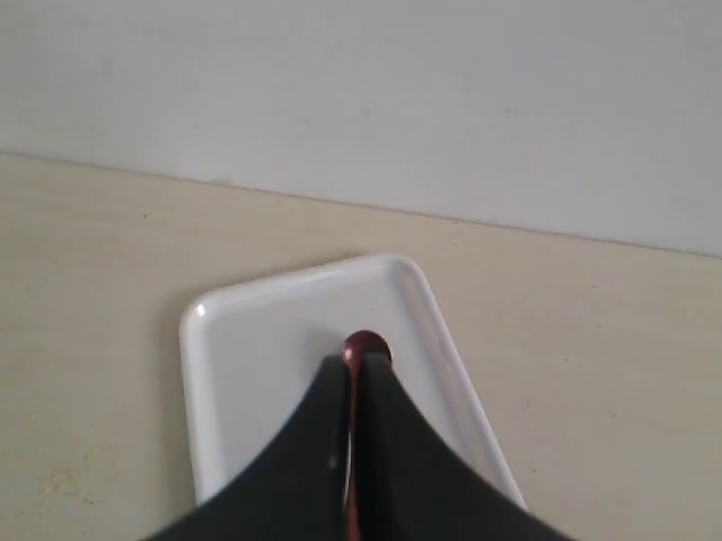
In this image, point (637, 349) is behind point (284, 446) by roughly 354 millimetres.
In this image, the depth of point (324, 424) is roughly 87 millimetres.
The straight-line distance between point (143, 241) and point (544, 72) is 353 millimetres.
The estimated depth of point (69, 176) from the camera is 539 millimetres.
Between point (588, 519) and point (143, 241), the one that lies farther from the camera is point (143, 241).
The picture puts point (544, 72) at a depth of 363 millimetres.
